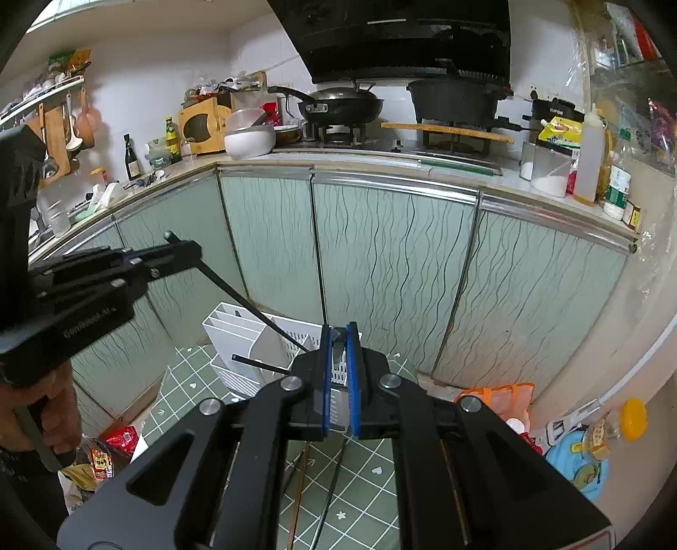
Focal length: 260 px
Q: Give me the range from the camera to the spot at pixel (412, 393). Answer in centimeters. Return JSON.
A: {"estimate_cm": 7.3}
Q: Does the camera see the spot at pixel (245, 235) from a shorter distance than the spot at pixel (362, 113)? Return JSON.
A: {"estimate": false}
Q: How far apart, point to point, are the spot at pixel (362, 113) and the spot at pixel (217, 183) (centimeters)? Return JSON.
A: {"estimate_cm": 61.1}
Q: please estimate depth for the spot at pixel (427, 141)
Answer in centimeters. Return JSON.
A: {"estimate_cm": 76.1}
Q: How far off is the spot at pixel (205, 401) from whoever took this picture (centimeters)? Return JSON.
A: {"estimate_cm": 6.7}
